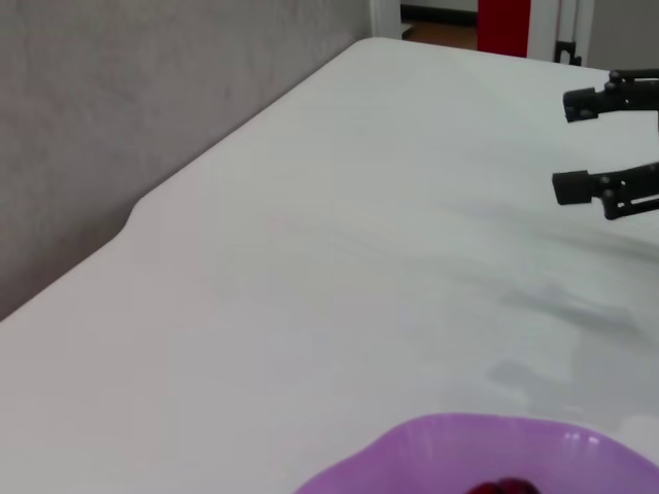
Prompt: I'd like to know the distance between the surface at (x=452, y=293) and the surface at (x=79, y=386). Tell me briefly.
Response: My estimate is 265 mm.

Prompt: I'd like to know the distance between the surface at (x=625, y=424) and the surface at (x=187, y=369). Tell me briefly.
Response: My estimate is 272 mm.

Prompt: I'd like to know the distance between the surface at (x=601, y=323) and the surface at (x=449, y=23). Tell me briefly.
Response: My estimate is 2532 mm.

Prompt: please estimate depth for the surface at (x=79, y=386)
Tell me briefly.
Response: Estimated at 425 mm.

